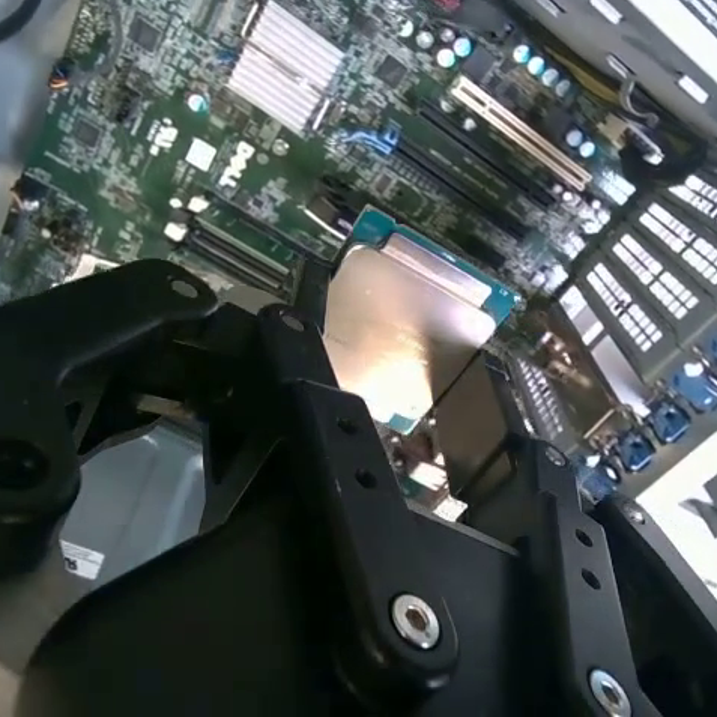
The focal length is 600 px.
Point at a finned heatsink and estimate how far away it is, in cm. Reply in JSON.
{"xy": [284, 63], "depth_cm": 28.3}
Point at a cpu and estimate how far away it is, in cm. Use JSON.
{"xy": [409, 334], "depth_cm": 14.9}
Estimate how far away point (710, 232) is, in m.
0.269
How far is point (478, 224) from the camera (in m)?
0.332
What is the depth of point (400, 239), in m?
0.134
